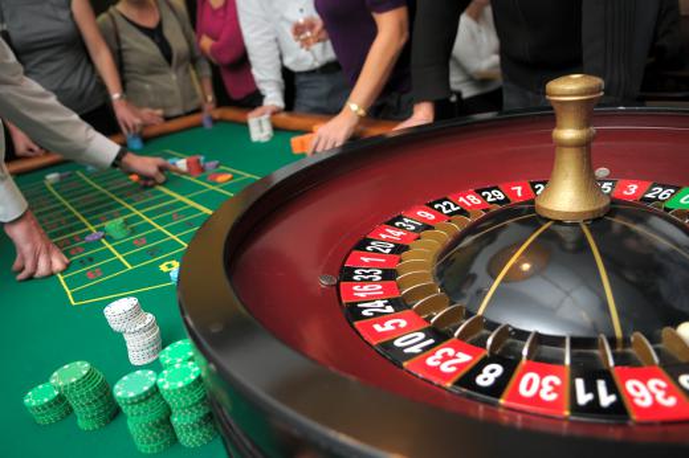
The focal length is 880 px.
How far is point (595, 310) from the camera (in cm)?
141.0
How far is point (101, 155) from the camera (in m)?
2.74
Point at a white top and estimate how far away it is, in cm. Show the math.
Location: (475, 56)
Edges: (468, 97), (484, 8)
Span in the image = √((484 − 468)² + (97 − 8)²) = 90 px
Physical span ≈ 38.0 cm
Distance = focal length × physical span ÷ span in the image = 880 × 38.0 ÷ 90 = 371.6 cm
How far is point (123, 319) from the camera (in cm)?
172.1
